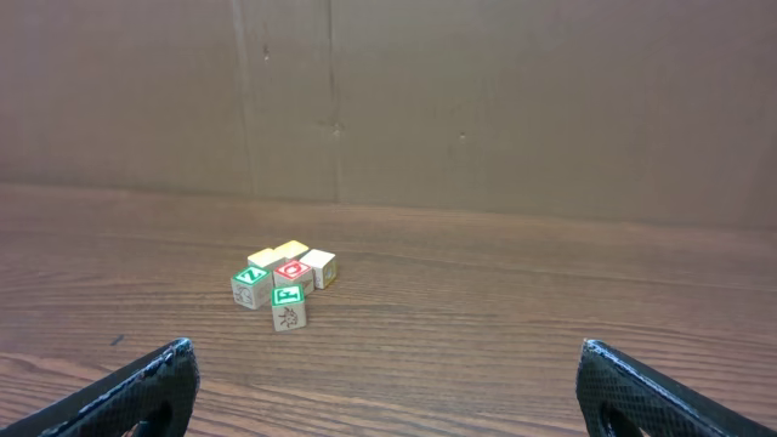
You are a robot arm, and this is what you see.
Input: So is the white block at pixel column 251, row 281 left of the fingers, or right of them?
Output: left
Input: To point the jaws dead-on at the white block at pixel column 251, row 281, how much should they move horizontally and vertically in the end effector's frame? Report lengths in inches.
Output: 5.3 left; 6.0 down
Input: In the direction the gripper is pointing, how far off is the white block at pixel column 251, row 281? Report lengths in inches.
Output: 10.2
